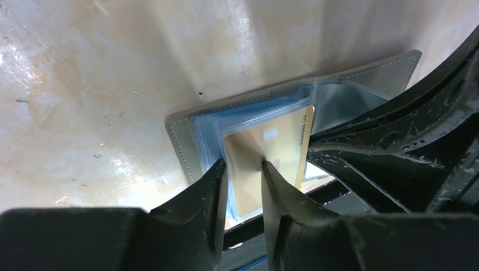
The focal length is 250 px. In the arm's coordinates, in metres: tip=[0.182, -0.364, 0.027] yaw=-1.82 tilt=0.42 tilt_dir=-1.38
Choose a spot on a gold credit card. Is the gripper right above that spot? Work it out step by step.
Gold credit card: at (273, 141)
Spot straight below the gripper: (242, 164)
Error right in the picture ≈ 0.020 m
Error up in the picture ≈ 0.014 m
Picture right, in the arm's axes = (cos(yaw), sin(yaw)) = (cos(-1.82), sin(-1.82)) = (-0.247, -0.969)
Picture up, in the arm's axes = (-sin(yaw), cos(yaw)) = (0.969, -0.247)
Move = error right · picture right + error up · picture up = 0.020 · (-0.247, -0.969) + 0.014 · (0.969, -0.247) = (0.009, -0.023) m
Target = tip + move = (0.182, -0.364) + (0.009, -0.023) = (0.191, -0.387) m
Length of the move = √(0.009² + (-0.023)²) = 0.025 m
Lined up (within 0.02 m)? 0.025 ≥ 0.02, so no
